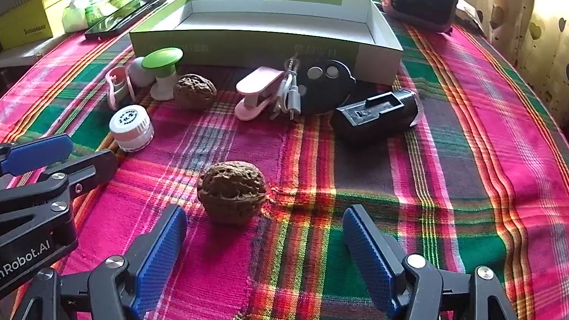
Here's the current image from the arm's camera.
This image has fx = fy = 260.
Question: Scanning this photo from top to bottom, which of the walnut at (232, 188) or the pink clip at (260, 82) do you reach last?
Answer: the walnut

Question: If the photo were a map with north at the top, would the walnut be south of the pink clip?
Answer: yes

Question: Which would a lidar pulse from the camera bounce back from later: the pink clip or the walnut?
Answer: the pink clip

